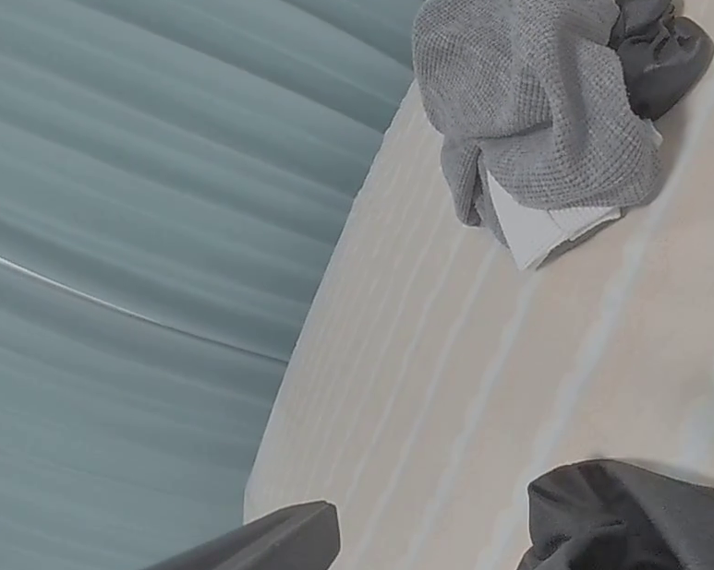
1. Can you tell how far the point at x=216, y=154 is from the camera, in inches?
About 54.5 inches.
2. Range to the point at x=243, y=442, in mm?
About 1689 millimetres.
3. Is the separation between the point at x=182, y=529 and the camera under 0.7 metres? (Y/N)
N.
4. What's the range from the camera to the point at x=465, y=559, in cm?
About 26.3 centimetres.
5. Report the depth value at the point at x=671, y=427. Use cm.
About 15.3 centimetres.
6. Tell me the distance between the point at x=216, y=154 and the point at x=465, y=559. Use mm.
About 1322 millimetres.
